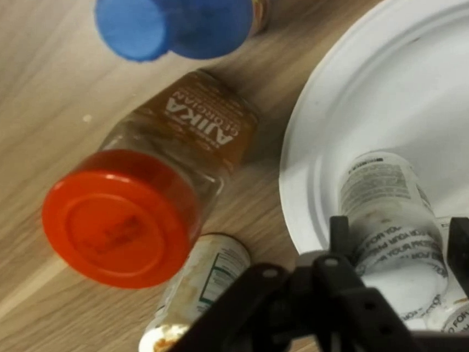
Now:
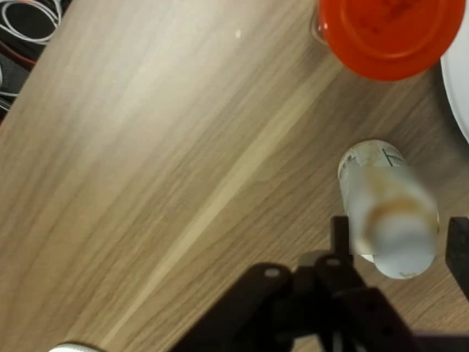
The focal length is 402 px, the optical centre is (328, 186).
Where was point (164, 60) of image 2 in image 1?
[10, 126]
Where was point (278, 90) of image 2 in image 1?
hidden
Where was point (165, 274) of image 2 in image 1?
[12, 309]
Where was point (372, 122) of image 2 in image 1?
[222, 219]
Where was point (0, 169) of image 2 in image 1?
out of view
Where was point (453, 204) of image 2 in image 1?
hidden
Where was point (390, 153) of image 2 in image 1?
[221, 262]
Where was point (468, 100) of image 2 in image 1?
[302, 229]
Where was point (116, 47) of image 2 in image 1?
out of view
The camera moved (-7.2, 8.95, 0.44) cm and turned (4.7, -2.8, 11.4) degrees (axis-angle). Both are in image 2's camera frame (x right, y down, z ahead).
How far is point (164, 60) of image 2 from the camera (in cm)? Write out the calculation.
Same point in image 1: (10, 126)
Lens distortion: small
Corrected for the turn = (10, 126) rotated by (-4.7, 2.8, -11.4) degrees = (39, 220)
Disparity in y = 220 − 60 = 160 px
Pixels from centre = 220 − 186 = 34 px
Depth = (focal length × move down − pixels from centre × move ahead) / disparity = (402 × 8.95 − 34 × 0.44) / 160 = (3597.9 − 14.96) / 160 = 3582.94 / 160 = 22.4 cm
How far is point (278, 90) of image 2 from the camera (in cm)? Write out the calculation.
Same point in image 1: hidden, so can't triangulate
Depth ≈ 23.2 cm
